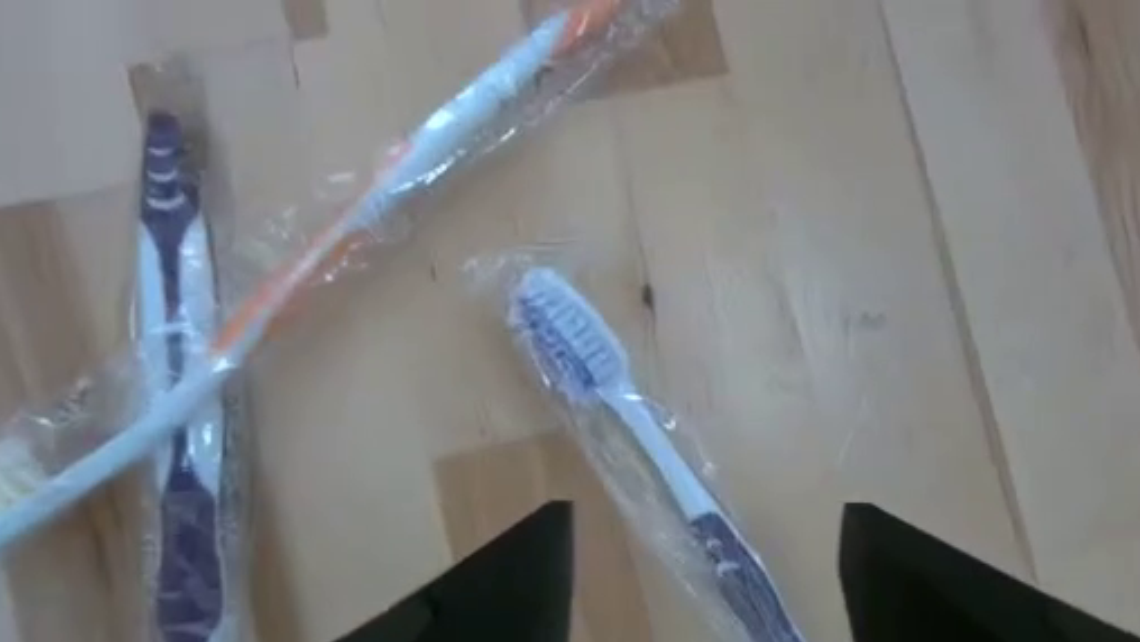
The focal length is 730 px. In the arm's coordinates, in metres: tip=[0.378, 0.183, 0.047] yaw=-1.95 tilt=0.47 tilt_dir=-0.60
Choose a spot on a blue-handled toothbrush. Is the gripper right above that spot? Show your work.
Blue-handled toothbrush: at (746, 582)
Where the gripper would land: (660, 514)
Gap right in the image ≈ 0.020 m
Gap up in the image ≈ -0.016 m
Image right, in the arm's axes = (cos(yaw), sin(yaw)) = (cos(-1.95), sin(-1.95)) = (-0.370, -0.929)
Image up, in the arm's axes = (-sin(yaw), cos(yaw)) = (0.929, -0.370)
Move = gap right * image right + gap up * image up = 0.020 * (-0.370, -0.929) + (-0.016) * (0.929, -0.370) = (-0.022, -0.013) m
New position = tip + move = (0.378, 0.183) + (-0.022, -0.013) = (0.356, 0.170) m
Length of the move = sqrt((-0.022)^2 + (-0.013)^2) = 0.026 m
Lined up (within 0.02 m)? 0.026 >= 0.02, so no
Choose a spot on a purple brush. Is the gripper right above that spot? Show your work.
Purple brush: at (191, 539)
Where the gripper would land: (660, 514)
Gap right in the image ≈ -0.095 m
Gap up in the image ≈ -0.005 m
Image right, in the arm's axes = (cos(yaw), sin(yaw)) = (cos(-1.95), sin(-1.95)) = (-0.370, -0.929)
Image up, in the arm's axes = (-sin(yaw), cos(yaw)) = (0.929, -0.370)
Move = gap right * image right + gap up * image up = -0.095 * (-0.370, -0.929) + (-0.005) * (0.929, -0.370) = (0.031, 0.090) m
New position = tip + move = (0.378, 0.183) + (0.031, 0.090) = (0.409, 0.273) m
Length of the move = sqrt(0.031^2 + 0.090^2) = 0.095 m
Lined up (within 0.02 m)? 0.095 >= 0.02, so no
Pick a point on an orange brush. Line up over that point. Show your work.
Orange brush: at (407, 156)
Where the gripper would land: (660, 514)
Gap right in the image ≈ -0.057 m
Gap up in the image ≈ 0.079 m
Image right, in the arm's axes = (cos(yaw), sin(yaw)) = (cos(-1.95), sin(-1.95)) = (-0.370, -0.929)
Image up, in the arm's axes = (-sin(yaw), cos(yaw)) = (0.929, -0.370)
Move = gap right * image right + gap up * image up = -0.057 * (-0.370, -0.929) + 0.079 * (0.929, -0.370) = (0.094, 0.024) m
New position = tip + move = (0.378, 0.183) + (0.094, 0.024) = (0.472, 0.207) m
Length of the move = sqrt(0.094^2 + 0.024^2) = 0.097 m
Lined up before the move (within 0.02 m)? 0.097 >= 0.02, so no
